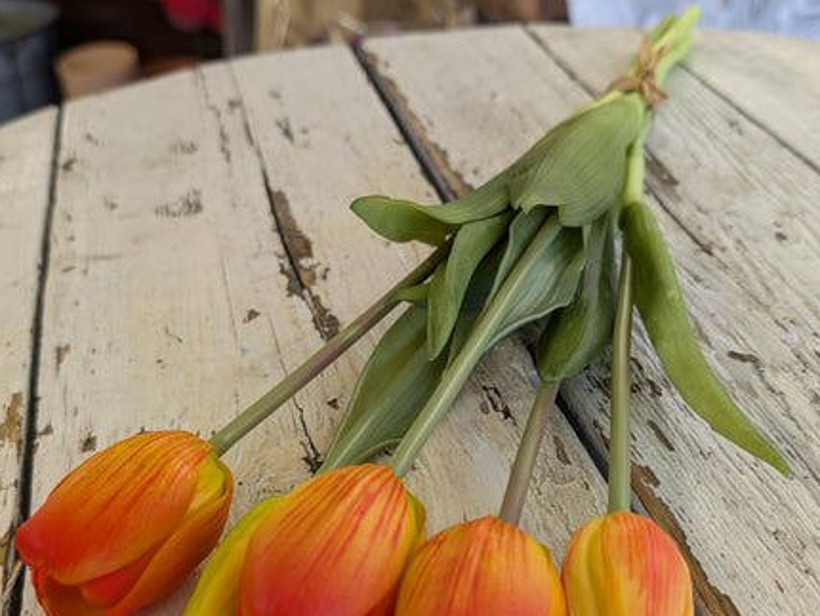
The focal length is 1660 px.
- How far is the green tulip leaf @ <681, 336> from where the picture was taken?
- 66.8 centimeters.
